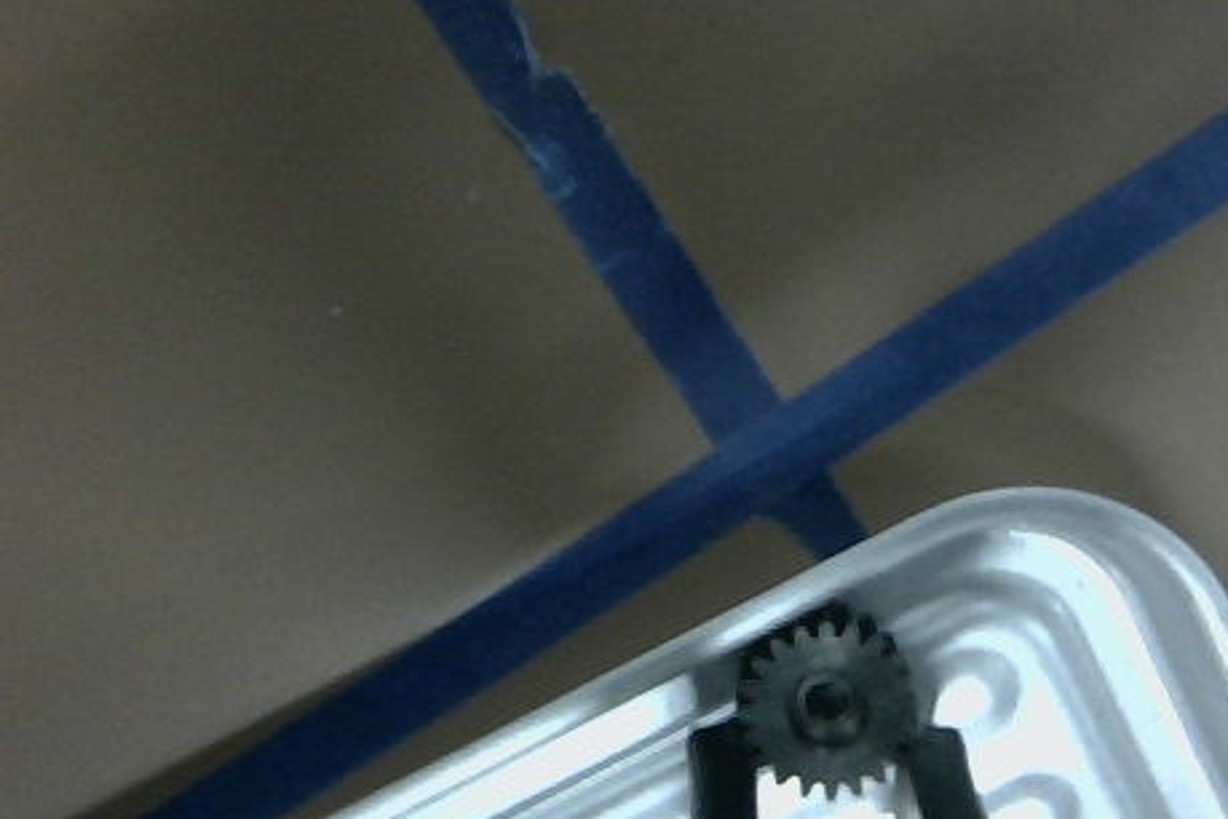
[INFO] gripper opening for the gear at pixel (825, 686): 0.021 metres
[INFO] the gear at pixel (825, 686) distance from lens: 0.153 metres
